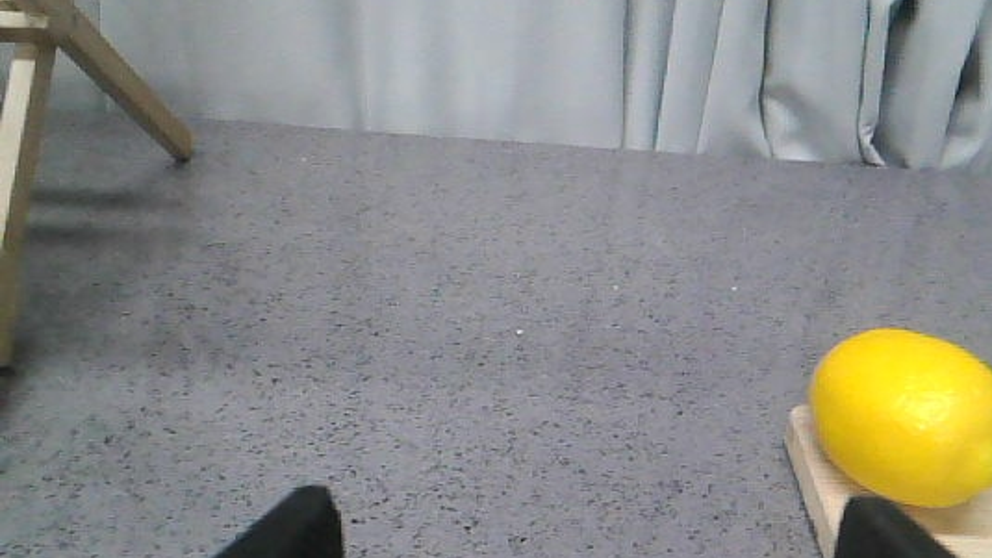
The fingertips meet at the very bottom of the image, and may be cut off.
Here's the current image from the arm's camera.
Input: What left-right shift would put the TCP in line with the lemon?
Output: right by 4.9 inches
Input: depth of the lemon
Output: about 13.5 inches
